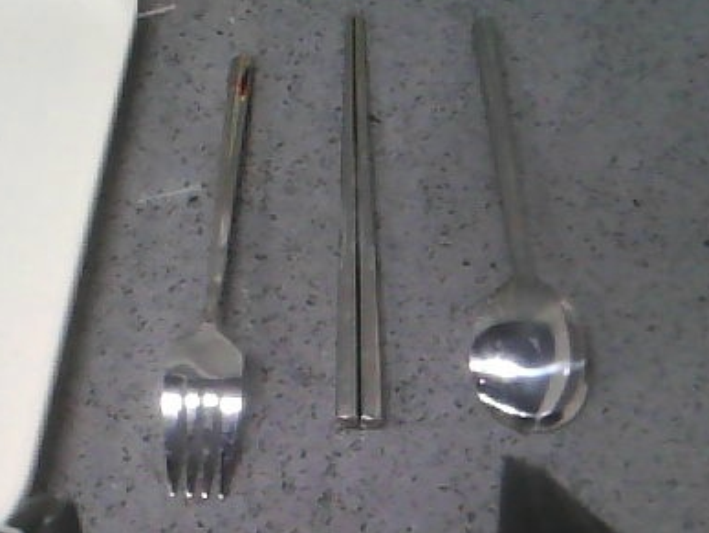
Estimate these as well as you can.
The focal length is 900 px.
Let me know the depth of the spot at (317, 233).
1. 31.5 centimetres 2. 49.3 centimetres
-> 1.
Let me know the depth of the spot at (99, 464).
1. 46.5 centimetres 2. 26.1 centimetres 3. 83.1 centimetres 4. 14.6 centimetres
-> 2.
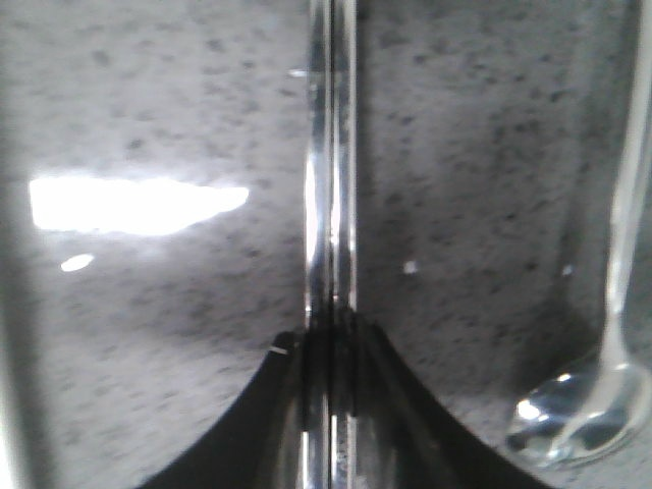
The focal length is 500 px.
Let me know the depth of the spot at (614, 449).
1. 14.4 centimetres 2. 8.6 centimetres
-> 1.
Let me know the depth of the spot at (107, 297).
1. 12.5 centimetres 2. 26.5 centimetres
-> 1.
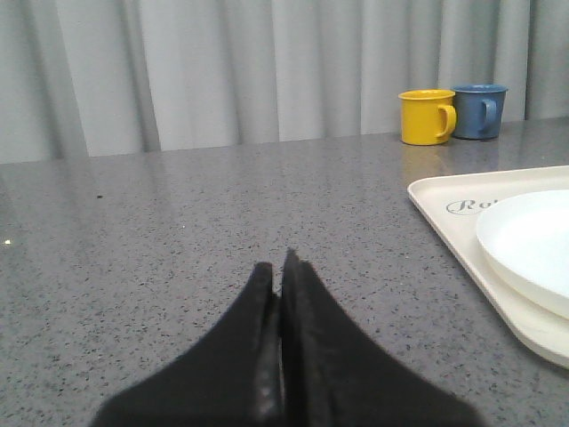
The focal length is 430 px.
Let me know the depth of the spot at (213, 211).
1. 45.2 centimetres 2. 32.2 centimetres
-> 1.
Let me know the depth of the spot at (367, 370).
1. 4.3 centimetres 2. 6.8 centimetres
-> 2.
